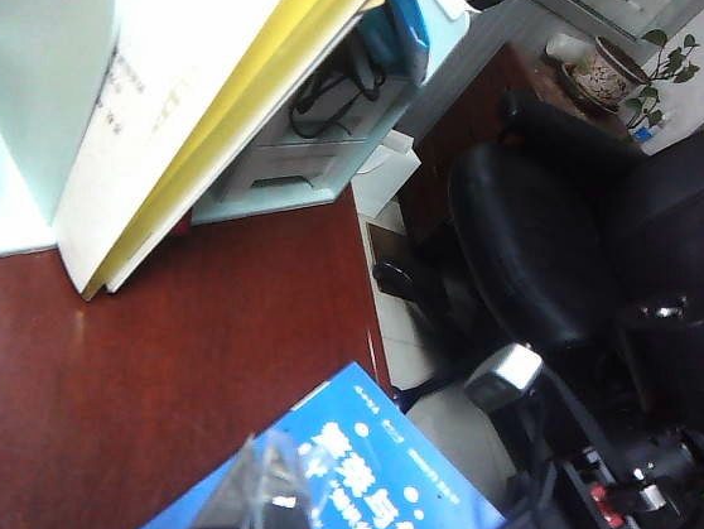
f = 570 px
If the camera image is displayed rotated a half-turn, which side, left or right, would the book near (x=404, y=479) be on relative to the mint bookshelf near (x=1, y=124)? left
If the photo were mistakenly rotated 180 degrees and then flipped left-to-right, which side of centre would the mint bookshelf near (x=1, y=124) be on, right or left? left
